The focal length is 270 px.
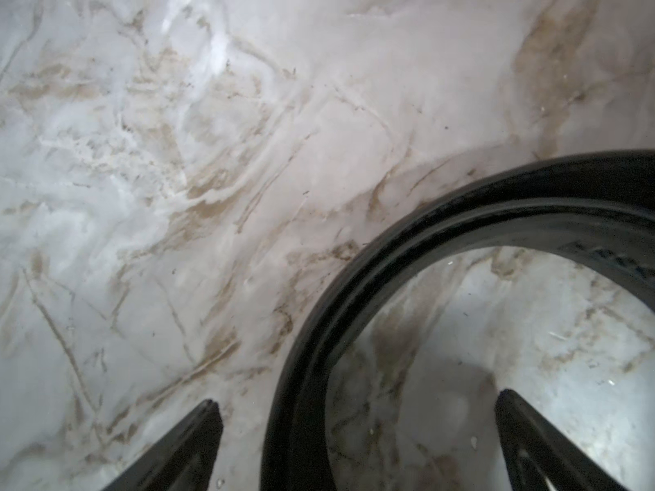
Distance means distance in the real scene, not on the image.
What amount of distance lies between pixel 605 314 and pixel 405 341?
68mm

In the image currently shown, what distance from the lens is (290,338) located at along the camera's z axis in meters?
0.117

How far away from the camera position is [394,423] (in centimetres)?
10.0

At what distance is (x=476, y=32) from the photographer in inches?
4.54

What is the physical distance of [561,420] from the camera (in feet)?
0.281

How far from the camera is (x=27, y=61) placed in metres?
0.192

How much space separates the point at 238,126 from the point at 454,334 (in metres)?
0.132

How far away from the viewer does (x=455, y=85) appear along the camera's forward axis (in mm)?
114

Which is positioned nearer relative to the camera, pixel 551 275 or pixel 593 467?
pixel 593 467

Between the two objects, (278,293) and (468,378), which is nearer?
(468,378)

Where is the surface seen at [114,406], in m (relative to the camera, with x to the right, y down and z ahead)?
(-0.100, 0.072, 0.135)

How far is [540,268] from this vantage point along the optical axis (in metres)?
0.095

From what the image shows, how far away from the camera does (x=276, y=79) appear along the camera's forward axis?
13.9 cm

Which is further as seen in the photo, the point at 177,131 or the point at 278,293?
the point at 177,131

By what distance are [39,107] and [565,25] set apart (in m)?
0.276

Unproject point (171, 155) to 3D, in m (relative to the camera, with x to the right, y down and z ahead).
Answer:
(-0.079, -0.043, 0.149)

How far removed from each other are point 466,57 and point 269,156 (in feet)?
0.310

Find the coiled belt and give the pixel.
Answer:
(300, 361)
